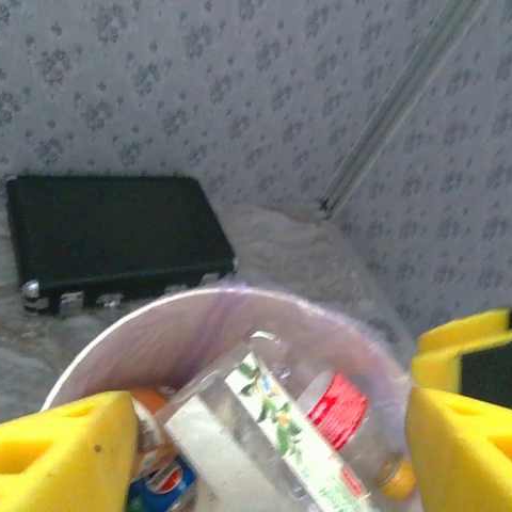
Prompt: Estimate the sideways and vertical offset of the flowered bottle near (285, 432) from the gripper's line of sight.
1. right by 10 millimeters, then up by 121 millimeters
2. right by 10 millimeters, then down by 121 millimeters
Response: 2. right by 10 millimeters, then down by 121 millimeters

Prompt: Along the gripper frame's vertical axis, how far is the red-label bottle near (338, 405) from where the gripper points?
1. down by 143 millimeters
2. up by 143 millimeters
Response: 1. down by 143 millimeters

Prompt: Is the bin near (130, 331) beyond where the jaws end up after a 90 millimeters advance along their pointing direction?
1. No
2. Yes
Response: 2. Yes

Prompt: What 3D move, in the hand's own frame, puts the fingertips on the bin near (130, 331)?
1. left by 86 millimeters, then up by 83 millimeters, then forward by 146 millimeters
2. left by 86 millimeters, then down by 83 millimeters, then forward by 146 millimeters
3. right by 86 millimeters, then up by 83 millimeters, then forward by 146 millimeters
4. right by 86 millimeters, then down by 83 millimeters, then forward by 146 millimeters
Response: 2. left by 86 millimeters, then down by 83 millimeters, then forward by 146 millimeters

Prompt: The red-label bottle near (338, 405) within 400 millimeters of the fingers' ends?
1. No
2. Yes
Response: 2. Yes

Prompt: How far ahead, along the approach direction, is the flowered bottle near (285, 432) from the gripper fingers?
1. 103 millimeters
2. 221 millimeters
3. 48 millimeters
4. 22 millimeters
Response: 1. 103 millimeters

